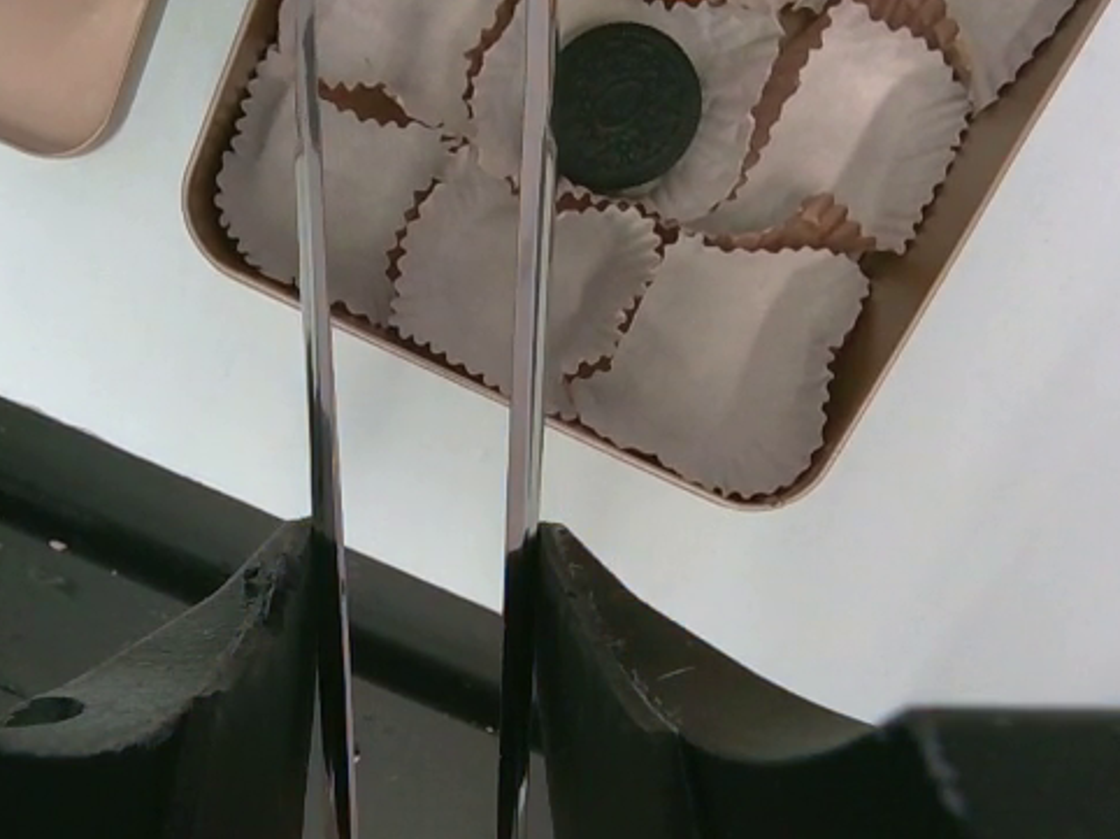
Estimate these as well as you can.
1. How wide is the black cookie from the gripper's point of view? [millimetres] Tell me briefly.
Around 42 mm, I'd say.
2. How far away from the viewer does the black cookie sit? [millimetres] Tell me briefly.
The depth is 256 mm.
